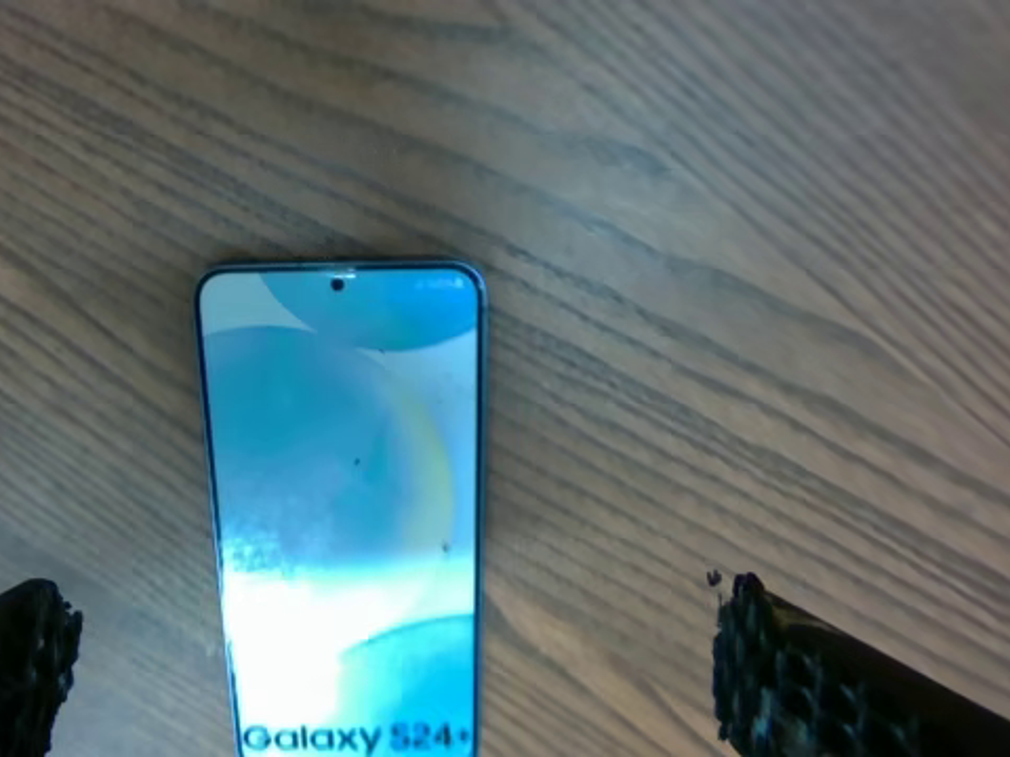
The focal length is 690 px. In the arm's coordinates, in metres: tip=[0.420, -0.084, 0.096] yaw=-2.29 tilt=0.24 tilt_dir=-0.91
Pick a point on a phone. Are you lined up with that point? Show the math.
Phone: at (344, 343)
Where the gripper would land: (385, 430)
Error right in the image: about -0.010 m
Error up in the image: about 0.024 m
Image right, in the arm's axes = (cos(yaw), sin(yaw)) = (cos(-2.29), sin(-2.29)) = (-0.659, -0.752)
Image up, in the arm's axes = (-sin(yaw), cos(yaw)) = (0.752, -0.659)
Move = error right * image right + error up * image up = -0.010 * (-0.659, -0.752) + 0.024 * (0.752, -0.659) = (0.025, -0.008) m
Target = tip + move = (0.420, -0.084) + (0.025, -0.008) = (0.445, -0.092) m
Distance to move = sqrt(0.025^2 + (-0.008)^2) = 0.026 m
Lined up (within 0.02 m)? 0.026 >= 0.02, so no
